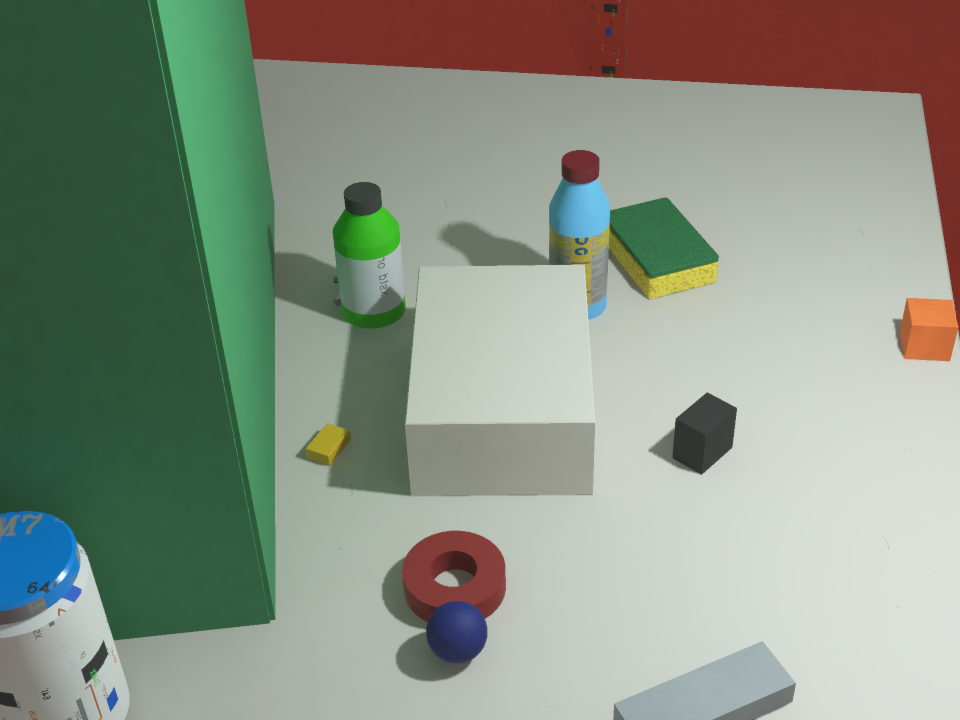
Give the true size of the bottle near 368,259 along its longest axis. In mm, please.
roughly 126mm
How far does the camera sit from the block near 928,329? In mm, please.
roughly 1097mm
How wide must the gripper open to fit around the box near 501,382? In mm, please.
roughly 132mm
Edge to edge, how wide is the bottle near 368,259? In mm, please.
roughly 55mm
